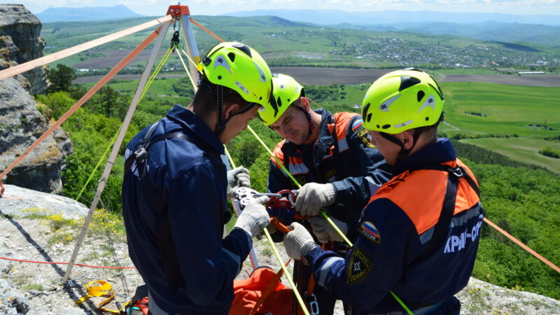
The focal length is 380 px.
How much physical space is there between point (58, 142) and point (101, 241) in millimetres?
10702

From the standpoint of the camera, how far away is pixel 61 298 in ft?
17.7

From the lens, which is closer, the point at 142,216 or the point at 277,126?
the point at 142,216

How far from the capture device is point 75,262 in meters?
6.28

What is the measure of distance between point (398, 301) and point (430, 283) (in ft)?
0.97

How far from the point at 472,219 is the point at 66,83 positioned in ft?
171

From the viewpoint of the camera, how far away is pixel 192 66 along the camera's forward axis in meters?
5.41

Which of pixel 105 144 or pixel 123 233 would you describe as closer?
pixel 123 233

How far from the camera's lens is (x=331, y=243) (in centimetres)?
486

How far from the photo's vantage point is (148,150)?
247 cm

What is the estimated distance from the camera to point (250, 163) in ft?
159

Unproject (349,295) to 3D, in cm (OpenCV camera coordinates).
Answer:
(53, 104, 286)

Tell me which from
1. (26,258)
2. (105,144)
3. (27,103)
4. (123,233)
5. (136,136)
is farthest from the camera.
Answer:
(105,144)

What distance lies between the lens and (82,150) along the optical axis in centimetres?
2484

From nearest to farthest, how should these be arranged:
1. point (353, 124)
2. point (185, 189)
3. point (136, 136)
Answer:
point (185, 189) < point (136, 136) < point (353, 124)

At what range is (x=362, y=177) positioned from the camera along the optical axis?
417cm

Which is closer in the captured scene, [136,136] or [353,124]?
[136,136]

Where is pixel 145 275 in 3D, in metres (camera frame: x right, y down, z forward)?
(-0.97, 0.85, 2.70)

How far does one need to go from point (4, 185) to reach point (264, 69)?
30.9 feet

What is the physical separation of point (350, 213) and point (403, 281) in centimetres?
180

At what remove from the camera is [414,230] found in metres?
2.48

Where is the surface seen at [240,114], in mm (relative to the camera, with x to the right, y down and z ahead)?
(-294, -320, 2799)

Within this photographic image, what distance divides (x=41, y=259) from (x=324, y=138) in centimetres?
516
